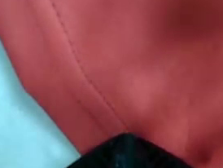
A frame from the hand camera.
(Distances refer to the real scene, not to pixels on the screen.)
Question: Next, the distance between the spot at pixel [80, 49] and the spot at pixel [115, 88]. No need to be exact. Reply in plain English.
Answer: As the crow flies, the spot at pixel [80, 49] to the spot at pixel [115, 88] is 17 millimeters.

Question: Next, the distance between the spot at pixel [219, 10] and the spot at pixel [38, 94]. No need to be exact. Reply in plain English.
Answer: As the crow flies, the spot at pixel [219, 10] to the spot at pixel [38, 94] is 65 millimeters.

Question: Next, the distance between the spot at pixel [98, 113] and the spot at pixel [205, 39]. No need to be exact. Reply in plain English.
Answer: As the crow flies, the spot at pixel [98, 113] to the spot at pixel [205, 39] is 43 millimeters.

